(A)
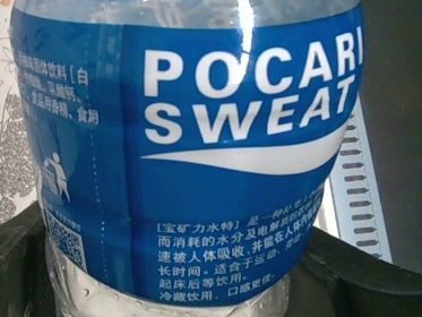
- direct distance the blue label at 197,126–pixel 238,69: 0.9 centimeters.
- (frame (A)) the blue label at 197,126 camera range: 5.7 centimeters.
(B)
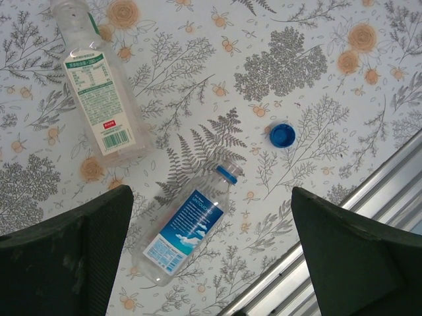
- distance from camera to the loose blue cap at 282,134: 34.1 centimeters.
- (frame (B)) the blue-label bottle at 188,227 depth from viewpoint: 27.7 centimeters.
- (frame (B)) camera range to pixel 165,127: 33.5 centimeters.
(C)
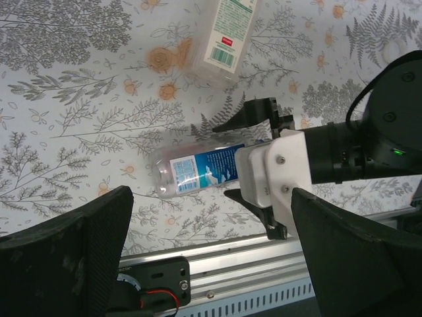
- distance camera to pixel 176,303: 35.7 centimeters.
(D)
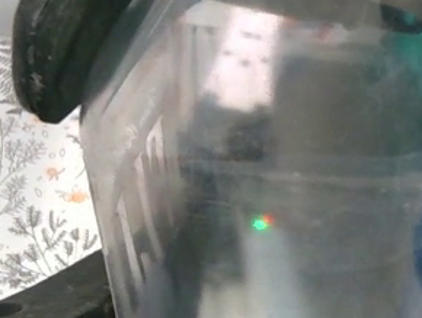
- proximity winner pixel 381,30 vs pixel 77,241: Pixel 381,30.
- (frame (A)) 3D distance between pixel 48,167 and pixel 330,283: 5.0 centimeters.
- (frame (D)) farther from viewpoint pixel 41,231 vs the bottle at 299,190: Pixel 41,231.
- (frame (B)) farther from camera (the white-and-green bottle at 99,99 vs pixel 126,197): The white-and-green bottle at 99,99.
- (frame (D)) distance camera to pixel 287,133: 5.3 centimeters.
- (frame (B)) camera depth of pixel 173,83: 33.8 centimeters.
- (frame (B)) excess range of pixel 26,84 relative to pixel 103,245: 21.5 centimeters.
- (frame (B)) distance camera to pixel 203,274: 33.2 centimeters.
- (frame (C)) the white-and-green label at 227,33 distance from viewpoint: 27.4 centimeters.
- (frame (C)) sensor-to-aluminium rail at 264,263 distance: 40.8 centimeters.
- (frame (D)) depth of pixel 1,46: 73.6 centimeters.
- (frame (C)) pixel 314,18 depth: 37.4 centimeters.
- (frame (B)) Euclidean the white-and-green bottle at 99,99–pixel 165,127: 9.0 centimeters.
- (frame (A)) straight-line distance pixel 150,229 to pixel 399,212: 37.6 centimeters.
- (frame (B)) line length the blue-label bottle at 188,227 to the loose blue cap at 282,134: 17.2 centimeters.
